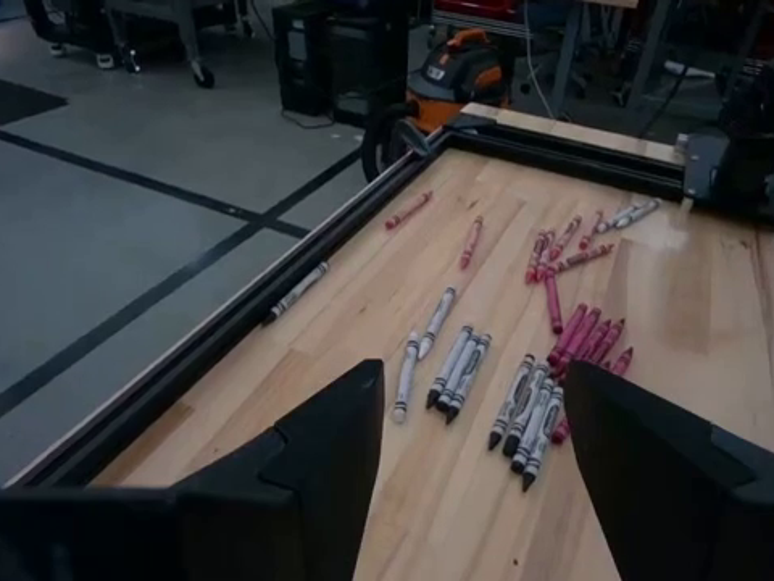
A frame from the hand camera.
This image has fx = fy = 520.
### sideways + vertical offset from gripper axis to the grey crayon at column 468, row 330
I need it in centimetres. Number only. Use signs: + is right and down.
[1.4, 11.3]

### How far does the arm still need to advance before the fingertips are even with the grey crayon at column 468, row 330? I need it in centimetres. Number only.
28.6

